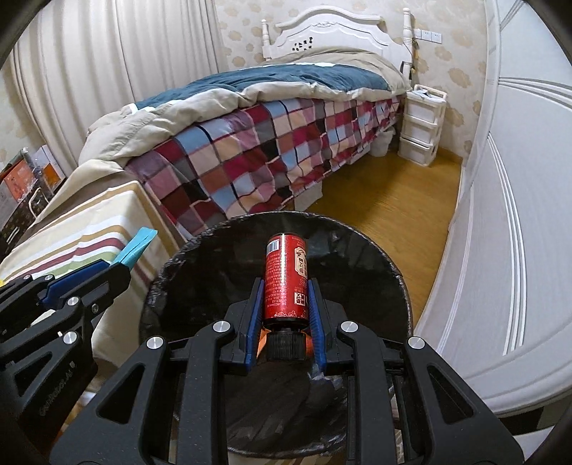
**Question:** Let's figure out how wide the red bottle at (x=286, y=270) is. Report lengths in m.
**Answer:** Approximately 0.021 m

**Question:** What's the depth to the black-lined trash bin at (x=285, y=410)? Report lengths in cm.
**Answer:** Approximately 18.6 cm

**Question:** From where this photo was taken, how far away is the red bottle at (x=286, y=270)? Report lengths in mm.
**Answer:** Approximately 113 mm

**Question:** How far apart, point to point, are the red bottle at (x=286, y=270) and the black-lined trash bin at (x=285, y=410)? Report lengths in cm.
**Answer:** Approximately 19.4 cm

